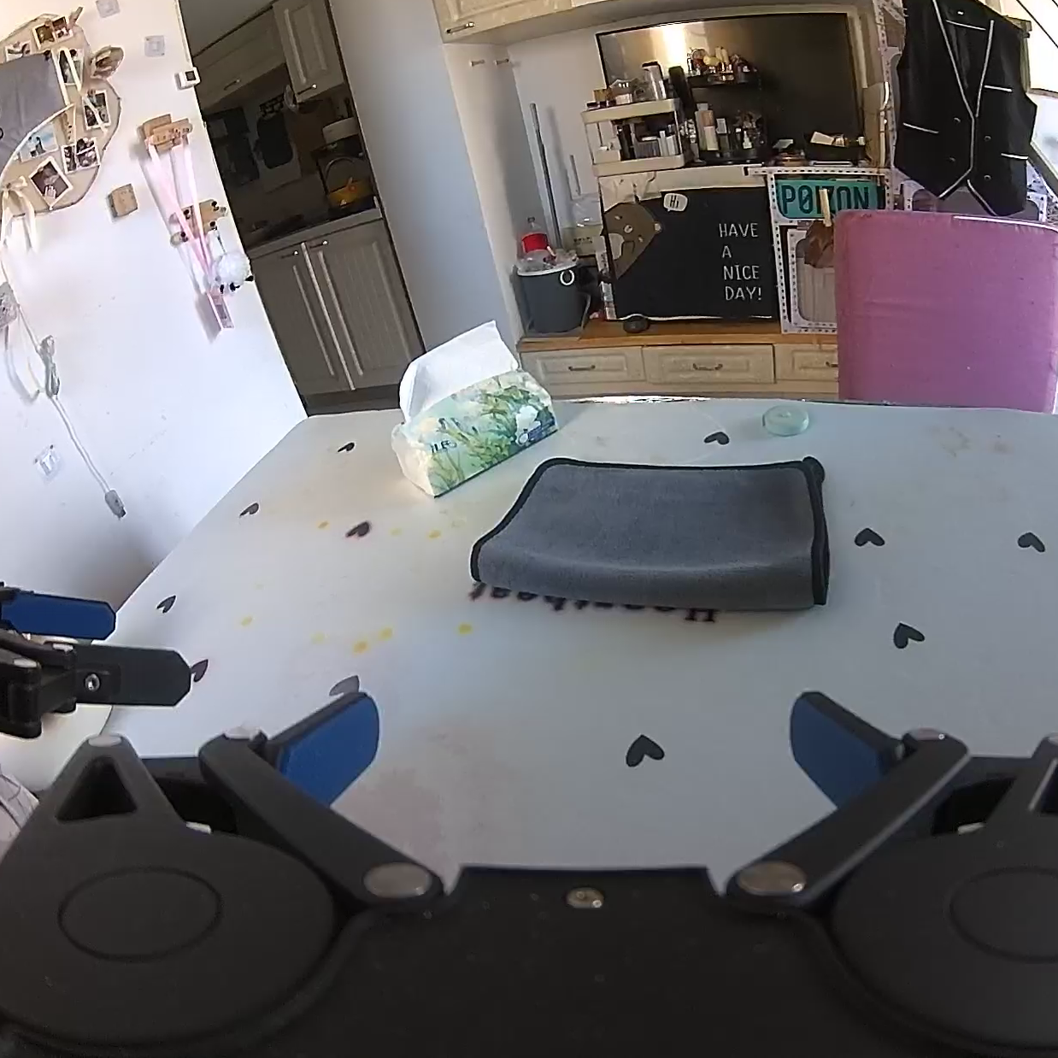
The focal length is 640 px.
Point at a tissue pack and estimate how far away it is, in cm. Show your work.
Location: (492, 419)
Edges: (402, 468), (544, 390)
Span in the image = √((544 − 402)² + (468 − 390)²) = 162 px
Physical span ≈ 18.5 cm
Depth = focal length × physical span / span in the image = 640 × 18.5 / 162 = 73.1 cm
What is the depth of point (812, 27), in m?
1.63
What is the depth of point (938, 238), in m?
1.49
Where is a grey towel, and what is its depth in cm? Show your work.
Location: (635, 535)
Edges: (484, 536), (826, 533)
Span in the image = √((826 − 484)² + (536 − 533)²) = 342 px
Physical span ≈ 29.8 cm
Depth = focal length × physical span / span in the image = 640 × 29.8 / 342 = 55.8 cm
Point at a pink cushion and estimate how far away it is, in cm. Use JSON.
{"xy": [949, 308], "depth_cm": 157.7}
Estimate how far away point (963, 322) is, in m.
1.58
